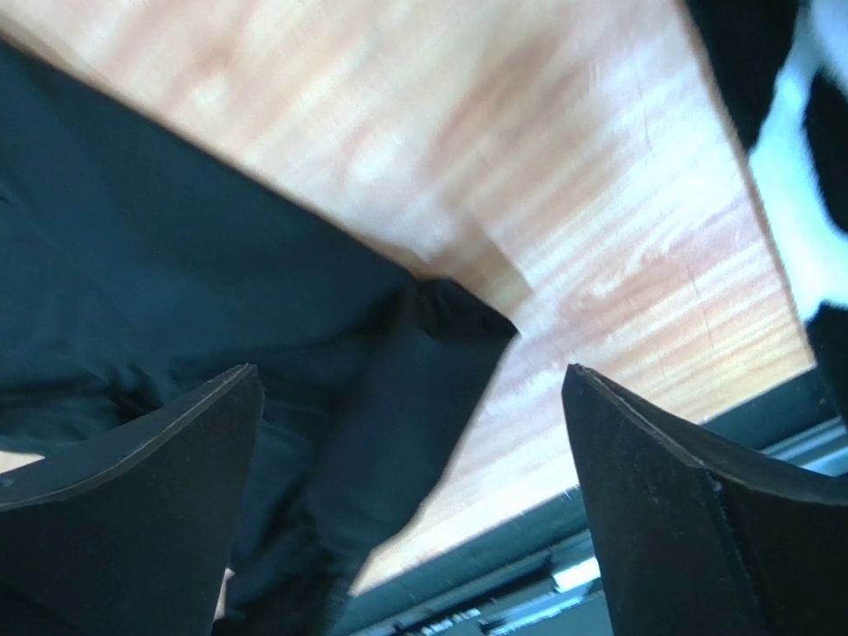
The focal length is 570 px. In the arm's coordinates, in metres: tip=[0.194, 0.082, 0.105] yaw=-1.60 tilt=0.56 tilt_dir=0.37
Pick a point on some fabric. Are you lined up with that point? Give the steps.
Fabric: pixel (88, 270)
Where the gripper would land: (471, 270)
Offset right in the picture ≈ -0.192 m
Offset up in the picture ≈ -0.010 m
Picture right, in the arm's axes = (cos(yaw), sin(yaw)) = (cos(-1.60), sin(-1.60)) = (-0.029, -1.000)
Picture up, in the arm's axes = (-sin(yaw), cos(yaw)) = (1.000, -0.029)
Move = offset right × picture right + offset up × picture up = -0.192 × (-0.029, -1.000) + (-0.010) × (1.000, -0.029) = (-0.004, 0.192) m
New position = tip + move = (0.194, 0.082) + (-0.004, 0.192) = (0.190, 0.274) m
Distance to move = √((-0.004)² + 0.192²) = 0.192 m
Lined up (within 0.02 m)? 0.192 ≥ 0.02, so no
